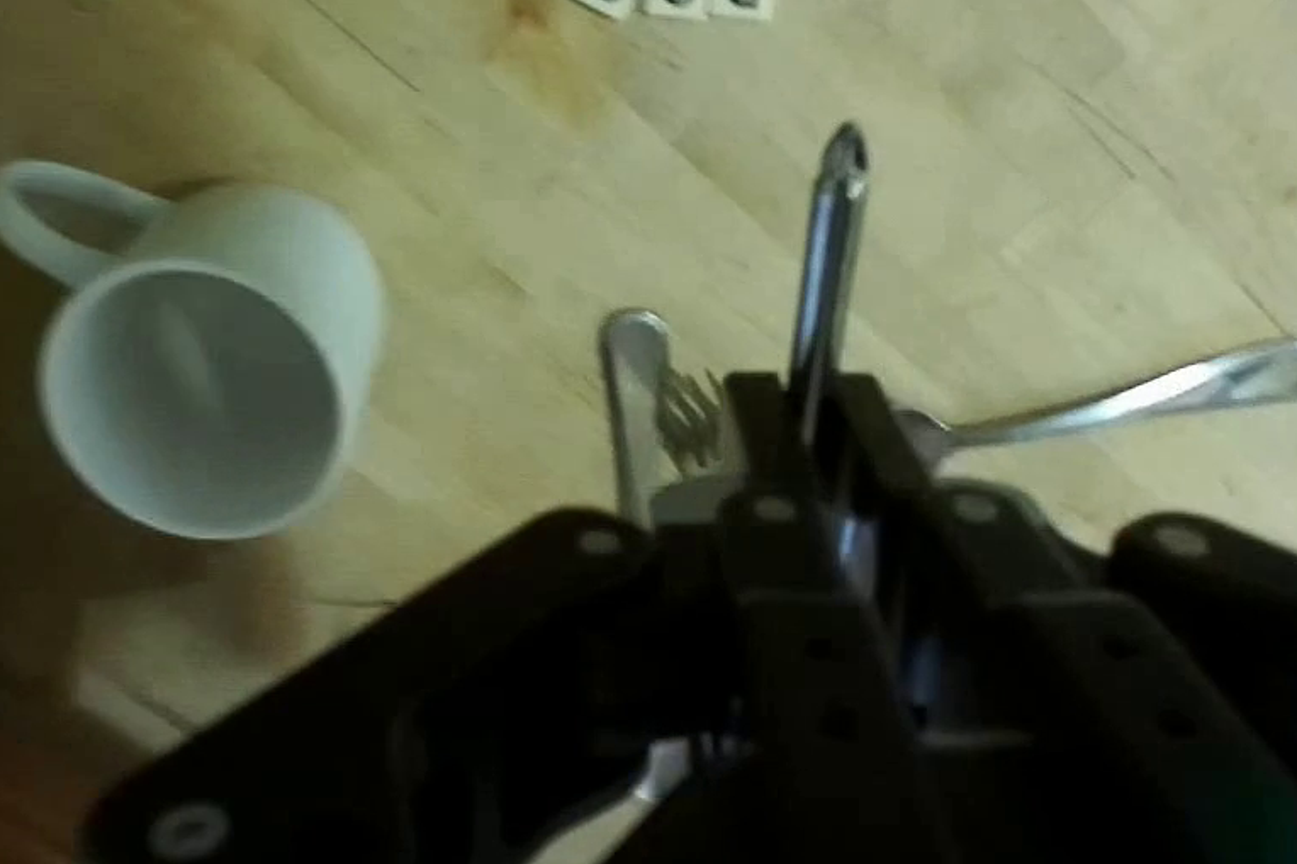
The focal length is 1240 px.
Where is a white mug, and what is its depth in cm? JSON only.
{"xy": [209, 350], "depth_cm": 39.2}
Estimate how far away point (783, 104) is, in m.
0.393
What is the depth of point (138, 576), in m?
0.468
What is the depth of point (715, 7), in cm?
37.8
